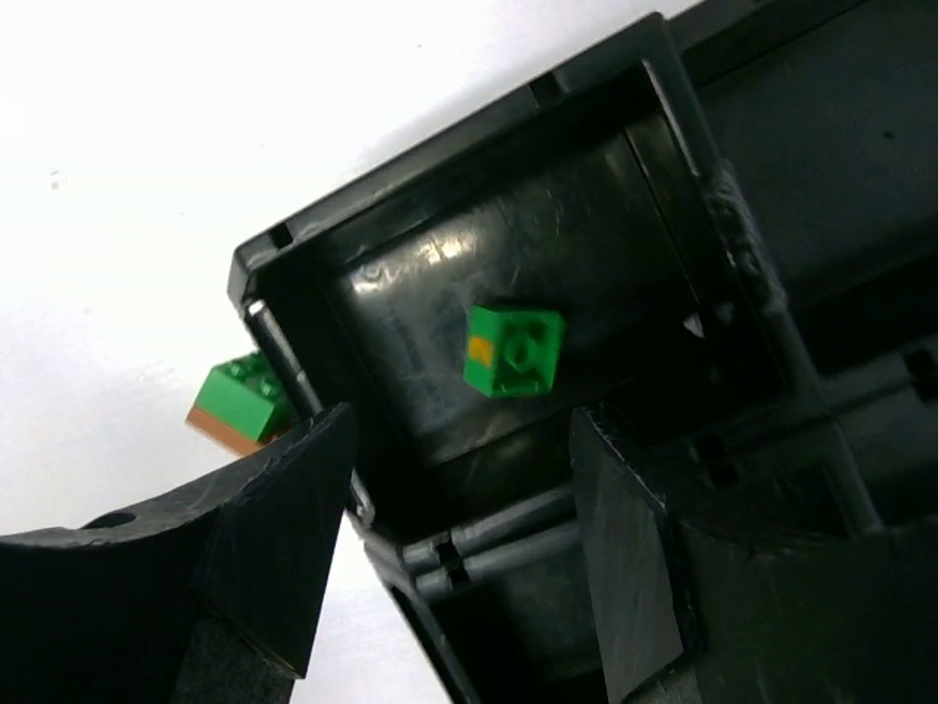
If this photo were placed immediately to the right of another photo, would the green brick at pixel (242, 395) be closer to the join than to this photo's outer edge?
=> yes
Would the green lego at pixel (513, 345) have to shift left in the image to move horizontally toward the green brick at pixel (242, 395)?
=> yes
